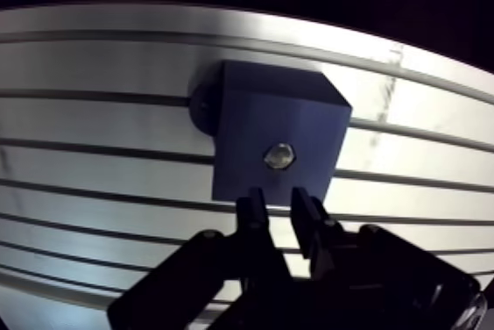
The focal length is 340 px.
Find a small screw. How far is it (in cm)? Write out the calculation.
Location: (280, 154)
Endpoints: (270, 166), (291, 145)
Span in pixels = √((291 - 270)² + (166 - 145)²) = 30 px
Real span ≈ 1.8 cm
Depth = focal length × real span / span in pixels = 340 × 1.8 / 30 = 20.4 cm
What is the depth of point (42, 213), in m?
0.323
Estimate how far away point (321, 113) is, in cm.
18.1
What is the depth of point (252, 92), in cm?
17.7
